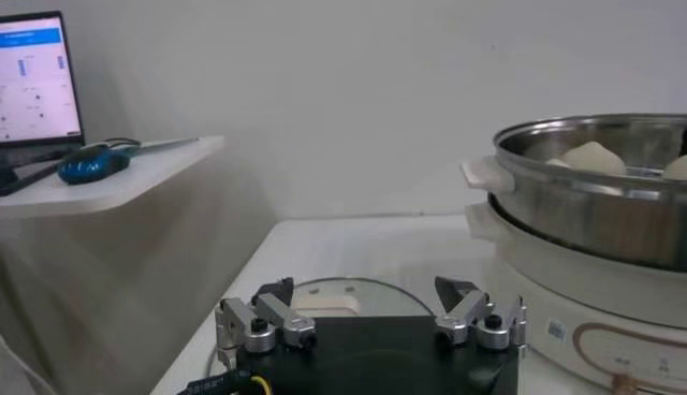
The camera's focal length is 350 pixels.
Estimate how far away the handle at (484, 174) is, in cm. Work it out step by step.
Real size ≈ 4.8 cm
Edges: (464, 174), (511, 174)
Size in the image = 511 − 464 = 47 px
Distance from the camera = focal length × real size ÷ size in the image = 350 × 4.8 ÷ 47 = 35.7 cm
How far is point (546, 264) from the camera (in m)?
0.34
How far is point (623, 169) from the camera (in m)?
0.42
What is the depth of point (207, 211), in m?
0.82
